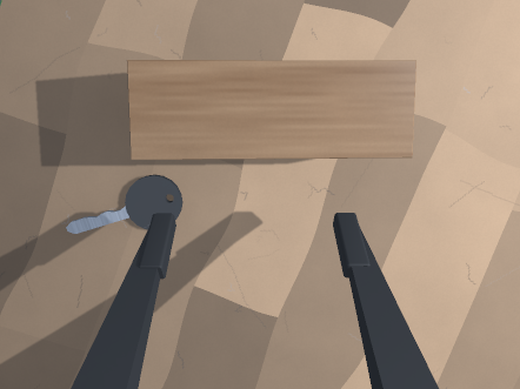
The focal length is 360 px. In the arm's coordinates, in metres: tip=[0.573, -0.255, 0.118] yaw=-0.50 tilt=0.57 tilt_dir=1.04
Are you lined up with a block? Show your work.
Block: at (271, 108)
Where the gripper would land: (253, 200)
Offset right in the image ≈ 0.006 m
Offset up in the image ≈ 0.043 m
Image right, in the arm's axes = (cos(yaw), sin(yaw)) = (cos(-0.50), sin(-0.50)) = (0.878, -0.479)
Image up, in the arm's axes = (-sin(yaw), cos(yaw)) = (0.479, 0.878)
Move = offset right * image right + offset up * image up = 0.006 * (0.878, -0.479) + 0.043 * (0.479, 0.878) = (0.026, 0.035) m
Goal = tip + move = (0.573, -0.255) + (0.026, 0.035) = (0.599, -0.220) m
Distance to move = sqrt(0.026^2 + 0.035^2) = 0.044 m
Lined up (within 0.02 m)? 0.044 >= 0.02, so no
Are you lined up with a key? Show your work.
Key: at (138, 205)
Where the gripper would land: (253, 200)
Offset right in the image ≈ -0.053 m
Offset up in the image ≈ -0.001 m
Image right, in the arm's axes = (cos(yaw), sin(yaw)) = (cos(-0.50), sin(-0.50)) = (0.878, -0.479)
Image up, in the arm's axes = (-sin(yaw), cos(yaw)) = (0.479, 0.878)
Move = offset right * image right + offset up * image up = -0.053 * (0.878, -0.479) + (-0.001) * (0.479, 0.878) = (-0.047, 0.025) m
Goal = tip + move = (0.573, -0.255) + (-0.047, 0.025) = (0.526, -0.230) m
Distance to move = sqrt((-0.047)^2 + 0.025^2) = 0.053 m
Lined up (within 0.02 m)? 0.053 >= 0.02, so no
